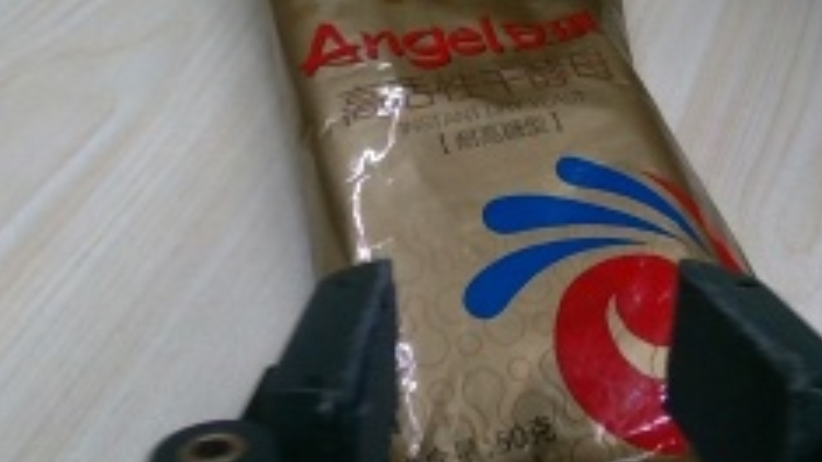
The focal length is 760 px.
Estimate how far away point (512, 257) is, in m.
0.139
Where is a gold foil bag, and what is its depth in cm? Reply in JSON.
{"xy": [501, 176], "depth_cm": 14.6}
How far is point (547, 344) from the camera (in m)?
0.132
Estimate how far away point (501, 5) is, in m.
0.172
